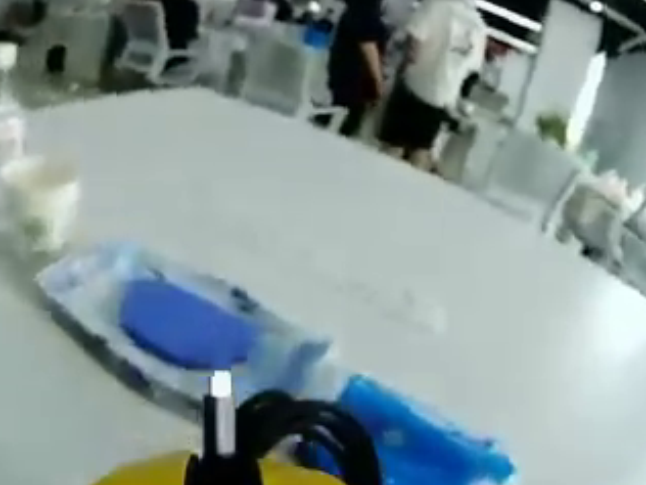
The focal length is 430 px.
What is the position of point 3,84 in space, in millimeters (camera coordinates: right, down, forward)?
(-260, -142, 277)

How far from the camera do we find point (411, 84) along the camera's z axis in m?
2.402

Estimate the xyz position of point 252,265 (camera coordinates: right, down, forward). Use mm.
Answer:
(-67, 21, 411)

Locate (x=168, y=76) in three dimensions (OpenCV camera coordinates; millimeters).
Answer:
(-977, -1127, 2623)

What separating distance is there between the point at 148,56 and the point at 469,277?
106.34 inches

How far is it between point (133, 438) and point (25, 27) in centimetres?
542.2

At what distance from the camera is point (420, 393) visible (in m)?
0.329

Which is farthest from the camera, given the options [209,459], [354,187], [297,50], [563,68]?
[563,68]

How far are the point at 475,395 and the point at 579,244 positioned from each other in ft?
8.139

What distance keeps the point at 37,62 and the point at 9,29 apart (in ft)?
2.103

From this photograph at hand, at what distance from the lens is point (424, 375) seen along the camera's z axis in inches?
13.79

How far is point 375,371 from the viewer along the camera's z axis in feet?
1.100

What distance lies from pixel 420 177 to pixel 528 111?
187.82 inches

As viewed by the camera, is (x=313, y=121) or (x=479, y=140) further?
(x=479, y=140)

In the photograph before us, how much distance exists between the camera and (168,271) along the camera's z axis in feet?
1.131

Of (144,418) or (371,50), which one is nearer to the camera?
(144,418)

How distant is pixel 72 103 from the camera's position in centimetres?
71.7

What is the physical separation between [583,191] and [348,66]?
1.782 m

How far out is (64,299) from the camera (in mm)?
268

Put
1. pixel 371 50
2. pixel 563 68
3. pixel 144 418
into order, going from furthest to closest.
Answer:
pixel 563 68 → pixel 371 50 → pixel 144 418

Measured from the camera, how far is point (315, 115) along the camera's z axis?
2.293 meters

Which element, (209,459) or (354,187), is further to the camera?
(354,187)

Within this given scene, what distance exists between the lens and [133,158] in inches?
21.70
